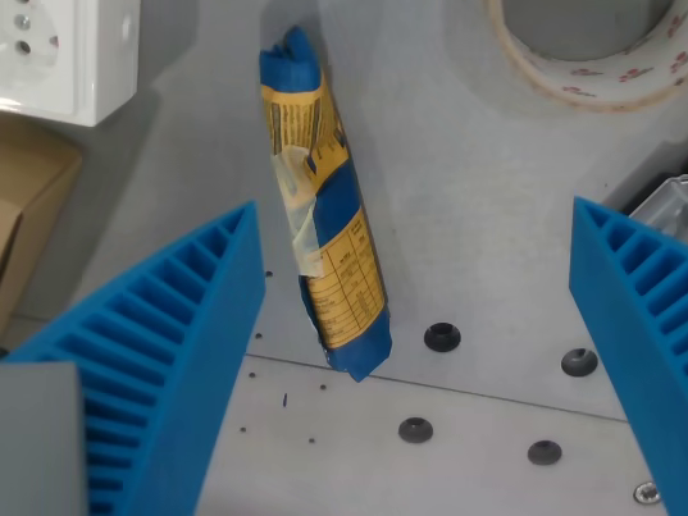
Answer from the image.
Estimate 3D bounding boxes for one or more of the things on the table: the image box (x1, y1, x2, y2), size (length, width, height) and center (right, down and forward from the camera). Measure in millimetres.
blue and yellow packet: [260, 27, 392, 382], [149, 30, 38], [-6, -20, 330] mm

